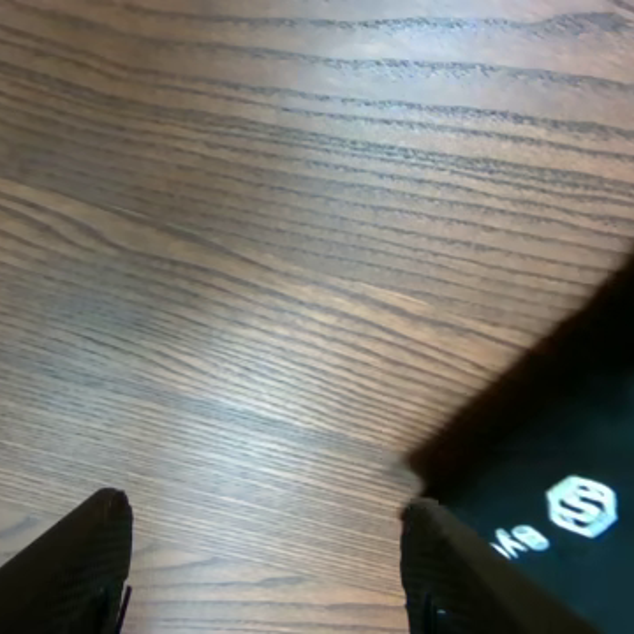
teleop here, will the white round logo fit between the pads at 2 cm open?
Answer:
no
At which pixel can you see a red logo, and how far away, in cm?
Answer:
not in view
